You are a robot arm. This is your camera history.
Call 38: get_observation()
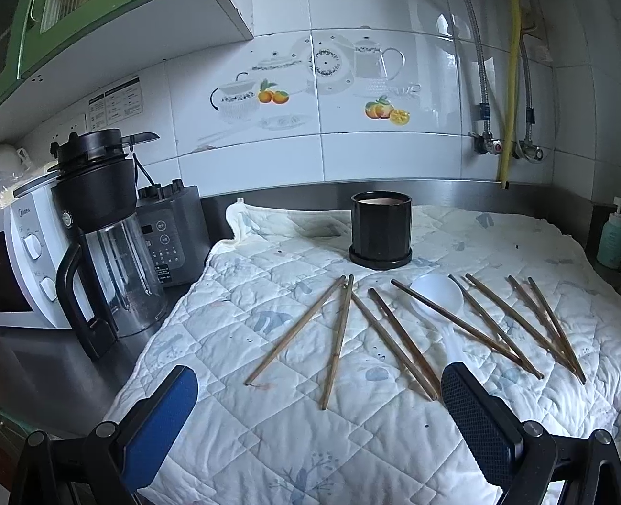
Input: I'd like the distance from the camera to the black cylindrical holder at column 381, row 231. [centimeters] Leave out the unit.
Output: 46.1
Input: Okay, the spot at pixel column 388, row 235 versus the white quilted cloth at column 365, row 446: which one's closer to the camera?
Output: white quilted cloth at column 365, row 446
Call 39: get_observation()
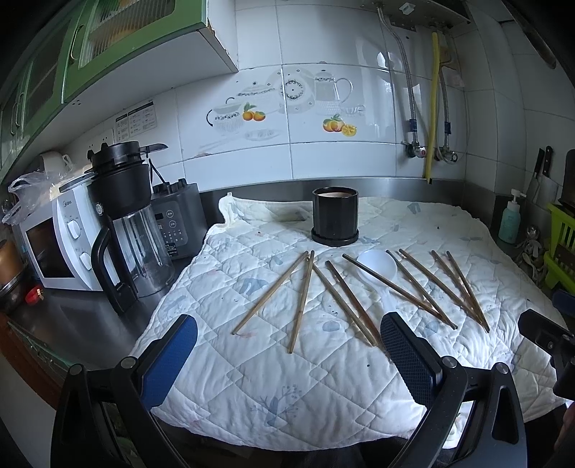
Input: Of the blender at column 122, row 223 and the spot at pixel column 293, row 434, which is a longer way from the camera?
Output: blender at column 122, row 223
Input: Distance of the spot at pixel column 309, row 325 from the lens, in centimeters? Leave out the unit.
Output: 28.5
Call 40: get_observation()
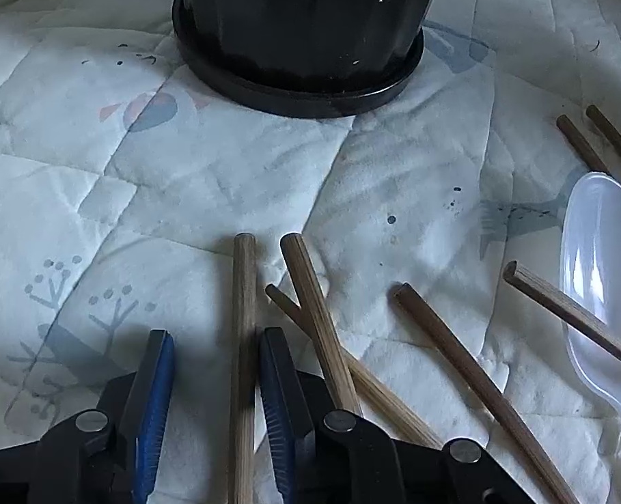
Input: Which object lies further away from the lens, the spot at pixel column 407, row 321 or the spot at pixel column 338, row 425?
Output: spot at pixel column 407, row 321
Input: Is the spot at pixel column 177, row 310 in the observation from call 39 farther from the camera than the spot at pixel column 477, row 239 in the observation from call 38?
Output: No
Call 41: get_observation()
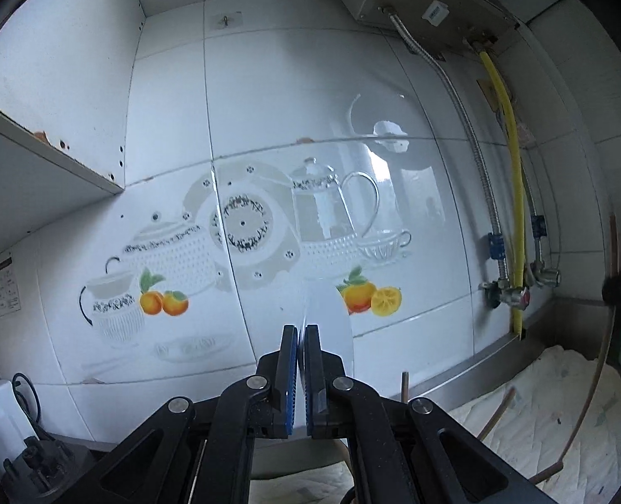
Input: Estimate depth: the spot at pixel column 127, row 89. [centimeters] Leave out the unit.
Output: 25.8
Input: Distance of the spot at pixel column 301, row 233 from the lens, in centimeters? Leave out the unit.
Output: 30.2
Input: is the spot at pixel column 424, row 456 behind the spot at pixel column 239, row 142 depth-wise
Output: No
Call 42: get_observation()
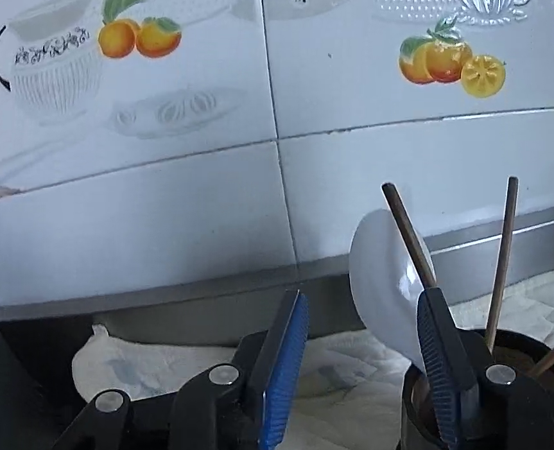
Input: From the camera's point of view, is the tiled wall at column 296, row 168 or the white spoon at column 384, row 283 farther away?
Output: tiled wall
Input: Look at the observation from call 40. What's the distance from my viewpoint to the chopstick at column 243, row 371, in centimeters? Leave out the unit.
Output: 12.1
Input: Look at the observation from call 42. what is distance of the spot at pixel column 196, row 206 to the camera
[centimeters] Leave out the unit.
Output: 31.5
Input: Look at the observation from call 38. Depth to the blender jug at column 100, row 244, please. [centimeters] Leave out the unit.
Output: 33.7
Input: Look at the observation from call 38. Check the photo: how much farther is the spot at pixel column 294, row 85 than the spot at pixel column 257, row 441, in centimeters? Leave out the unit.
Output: 35.1
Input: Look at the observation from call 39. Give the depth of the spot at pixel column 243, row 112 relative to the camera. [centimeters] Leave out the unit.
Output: 53.6
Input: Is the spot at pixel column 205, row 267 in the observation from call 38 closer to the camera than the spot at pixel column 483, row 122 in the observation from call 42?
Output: No
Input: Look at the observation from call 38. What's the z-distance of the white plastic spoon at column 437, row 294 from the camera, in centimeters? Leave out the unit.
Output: 37.5
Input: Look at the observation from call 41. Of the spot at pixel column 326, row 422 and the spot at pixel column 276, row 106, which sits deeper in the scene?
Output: spot at pixel column 276, row 106
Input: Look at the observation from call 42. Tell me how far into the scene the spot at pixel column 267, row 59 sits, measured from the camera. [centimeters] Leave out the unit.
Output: 27.0
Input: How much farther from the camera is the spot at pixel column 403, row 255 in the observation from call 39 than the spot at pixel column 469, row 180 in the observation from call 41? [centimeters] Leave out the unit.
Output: 6.1
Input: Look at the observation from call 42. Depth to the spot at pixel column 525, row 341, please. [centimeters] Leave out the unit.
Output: 21.3
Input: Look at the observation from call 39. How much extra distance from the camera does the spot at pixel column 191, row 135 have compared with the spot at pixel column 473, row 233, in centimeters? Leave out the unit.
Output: 9.5
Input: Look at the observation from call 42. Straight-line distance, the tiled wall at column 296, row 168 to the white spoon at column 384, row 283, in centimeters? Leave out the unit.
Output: 12.9
